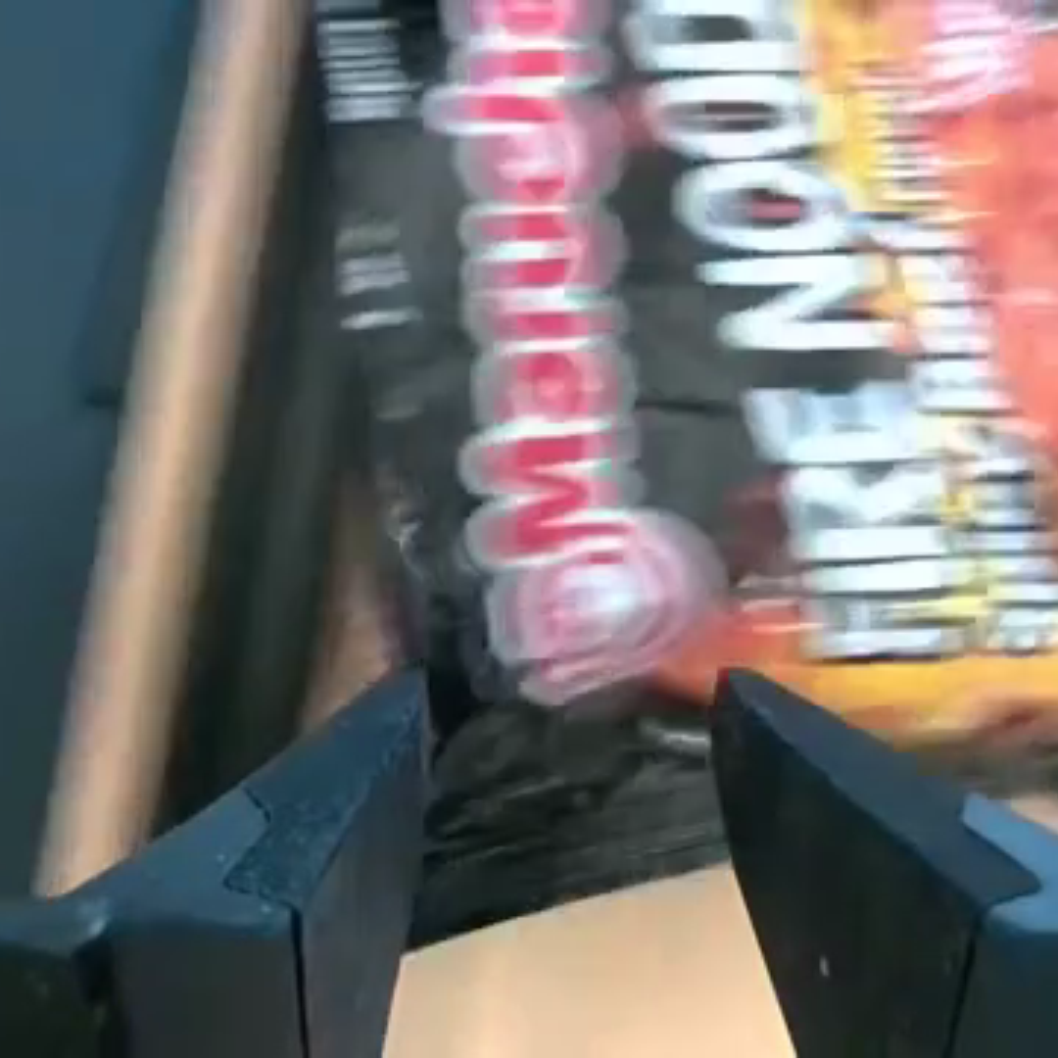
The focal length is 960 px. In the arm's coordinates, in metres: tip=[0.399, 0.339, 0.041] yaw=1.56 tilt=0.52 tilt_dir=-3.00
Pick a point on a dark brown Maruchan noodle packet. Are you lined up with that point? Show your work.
Dark brown Maruchan noodle packet: pixel (786, 327)
Where the gripper would land: (566, 704)
Error right in the picture ≈ 0.027 m
Error up in the picture ≈ 0.044 m
Picture right, in the arm's axes = (cos(yaw), sin(yaw)) = (cos(1.56), sin(1.56)) = (0.011, 1.000)
Picture up, in the arm's axes = (-sin(yaw), cos(yaw)) = (-1.000, 0.011)
Move = error right * picture right + error up * picture up = 0.027 * (0.011, 1.000) + 0.044 * (-1.000, 0.011) = (-0.044, 0.027) m
Goal = tip + move = (0.399, 0.339) + (-0.044, 0.027) = (0.355, 0.366) m
Distance to move = sqrt((-0.044)^2 + 0.027^2) = 0.052 m
Lined up (within 0.02 m)? 0.052 >= 0.02, so no
